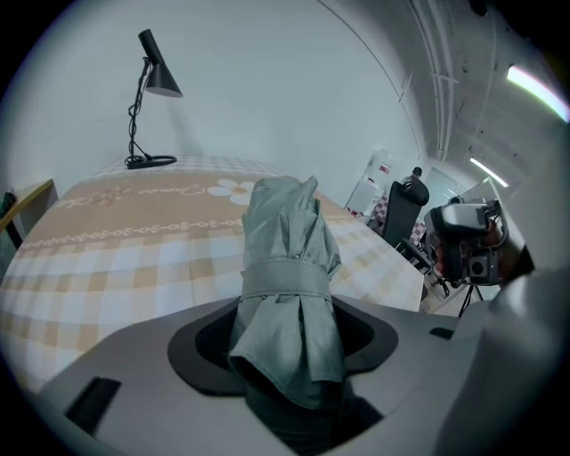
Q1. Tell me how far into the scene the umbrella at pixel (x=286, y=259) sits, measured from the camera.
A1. About 0.095 m.

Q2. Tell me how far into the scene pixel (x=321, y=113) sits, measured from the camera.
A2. About 0.840 m.

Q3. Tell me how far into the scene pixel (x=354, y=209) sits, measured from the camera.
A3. About 1.703 m.

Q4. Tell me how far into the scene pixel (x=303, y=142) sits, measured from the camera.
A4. About 0.937 m.

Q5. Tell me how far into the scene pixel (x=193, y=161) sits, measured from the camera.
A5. About 0.501 m.

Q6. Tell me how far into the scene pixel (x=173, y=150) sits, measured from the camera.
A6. About 0.565 m.

